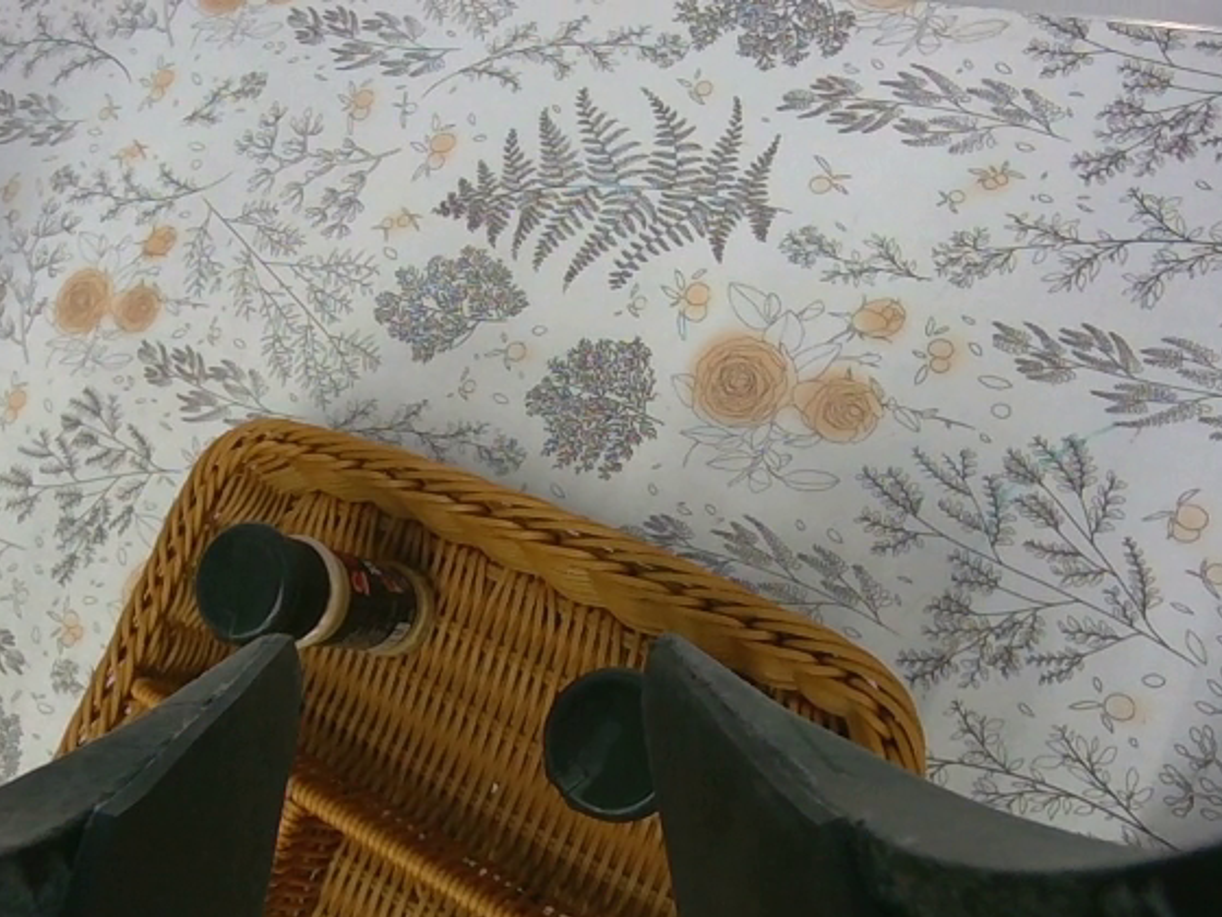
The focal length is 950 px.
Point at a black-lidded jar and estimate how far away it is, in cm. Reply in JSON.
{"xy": [280, 584], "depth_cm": 30.2}
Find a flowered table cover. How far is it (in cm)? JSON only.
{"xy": [876, 289], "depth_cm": 37.3}
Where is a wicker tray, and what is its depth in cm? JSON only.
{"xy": [472, 907], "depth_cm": 31.1}
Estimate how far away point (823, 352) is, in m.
0.37
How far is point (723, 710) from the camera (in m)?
0.11
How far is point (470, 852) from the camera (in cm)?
36.6
